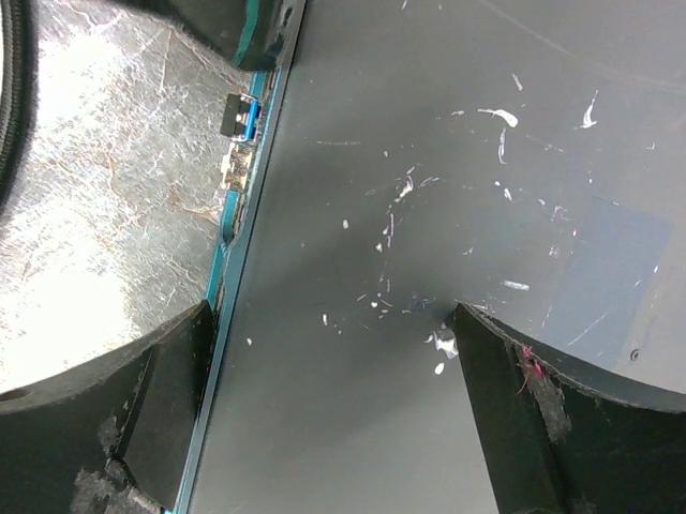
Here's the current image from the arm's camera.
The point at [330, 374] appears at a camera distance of 141 mm.
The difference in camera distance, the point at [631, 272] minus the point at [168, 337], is 67 mm.
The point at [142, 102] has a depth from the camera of 140 mm.
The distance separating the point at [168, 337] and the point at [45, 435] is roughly 49 mm.
